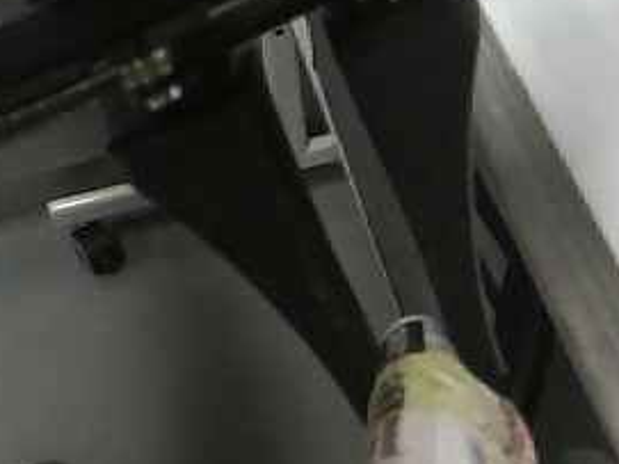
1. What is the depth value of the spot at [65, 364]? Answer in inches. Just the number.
52
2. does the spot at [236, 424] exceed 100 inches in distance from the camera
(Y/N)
N
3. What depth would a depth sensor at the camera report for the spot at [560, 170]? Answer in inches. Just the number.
11
